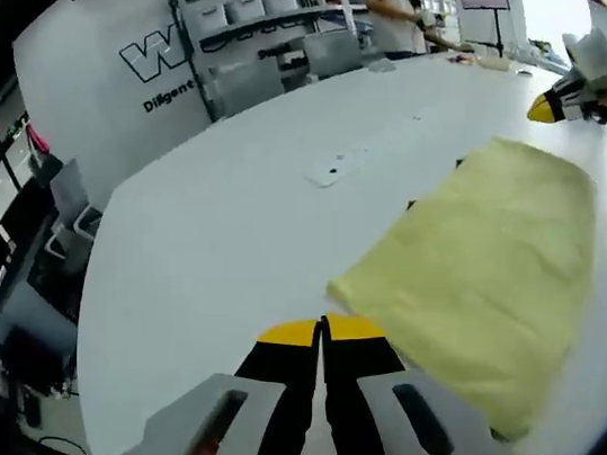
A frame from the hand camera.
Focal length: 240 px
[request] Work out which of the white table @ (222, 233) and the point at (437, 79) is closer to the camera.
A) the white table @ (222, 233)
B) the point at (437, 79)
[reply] A
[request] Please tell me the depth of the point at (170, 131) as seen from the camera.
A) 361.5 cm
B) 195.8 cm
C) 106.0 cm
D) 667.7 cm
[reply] B
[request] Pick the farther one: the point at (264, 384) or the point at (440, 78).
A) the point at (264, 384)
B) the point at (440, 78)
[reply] B
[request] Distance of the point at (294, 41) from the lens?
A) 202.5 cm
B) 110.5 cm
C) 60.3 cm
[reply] A
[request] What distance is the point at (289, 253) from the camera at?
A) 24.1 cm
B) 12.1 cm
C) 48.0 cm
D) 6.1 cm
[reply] A
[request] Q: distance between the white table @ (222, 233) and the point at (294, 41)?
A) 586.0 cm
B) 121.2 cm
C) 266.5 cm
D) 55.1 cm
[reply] C
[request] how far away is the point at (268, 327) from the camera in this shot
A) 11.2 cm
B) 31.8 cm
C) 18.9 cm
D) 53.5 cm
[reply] C
